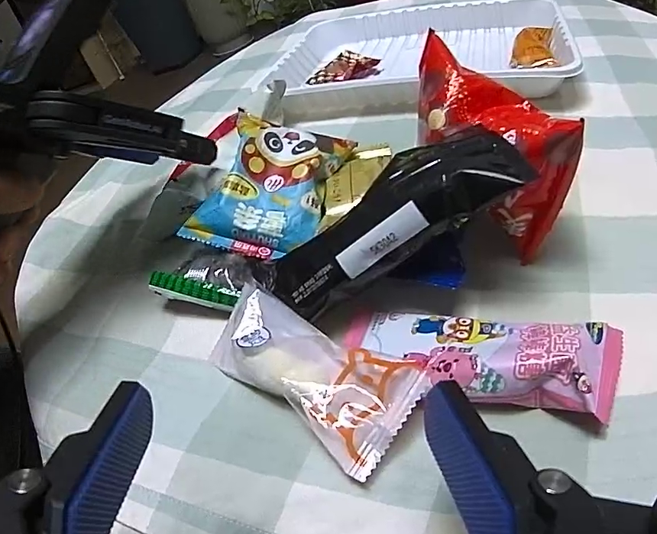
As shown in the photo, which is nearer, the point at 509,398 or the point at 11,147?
the point at 509,398

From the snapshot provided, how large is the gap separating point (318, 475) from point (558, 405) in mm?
91

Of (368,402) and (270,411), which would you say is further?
(270,411)

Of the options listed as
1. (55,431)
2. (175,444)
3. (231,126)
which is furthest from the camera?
(231,126)

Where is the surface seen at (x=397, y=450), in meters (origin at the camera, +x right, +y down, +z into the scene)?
(0.026, 0.067, 0.161)

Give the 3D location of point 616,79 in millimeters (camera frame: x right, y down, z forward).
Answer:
(232, -146, 299)

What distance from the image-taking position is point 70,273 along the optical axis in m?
0.32

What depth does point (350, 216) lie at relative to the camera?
0.19 m

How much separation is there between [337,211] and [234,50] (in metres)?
2.30

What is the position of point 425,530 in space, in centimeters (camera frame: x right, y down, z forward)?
(3.3, 8.6, 13.5)

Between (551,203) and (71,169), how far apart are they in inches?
87.08

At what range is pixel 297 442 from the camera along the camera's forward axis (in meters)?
0.18

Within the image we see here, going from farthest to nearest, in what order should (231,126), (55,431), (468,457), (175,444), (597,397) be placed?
1. (231,126)
2. (55,431)
3. (175,444)
4. (597,397)
5. (468,457)

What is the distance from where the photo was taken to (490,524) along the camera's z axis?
75 mm

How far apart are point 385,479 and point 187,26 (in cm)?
262.4

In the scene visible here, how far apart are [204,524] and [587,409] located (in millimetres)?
145

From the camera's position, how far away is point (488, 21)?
0.42 metres

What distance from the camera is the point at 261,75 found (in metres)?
0.49

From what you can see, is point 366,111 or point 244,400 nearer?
point 244,400

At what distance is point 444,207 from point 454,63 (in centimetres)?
9.8

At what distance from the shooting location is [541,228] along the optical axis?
0.652ft

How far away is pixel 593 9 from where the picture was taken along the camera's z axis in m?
0.41

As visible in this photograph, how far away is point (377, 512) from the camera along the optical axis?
0.473 feet
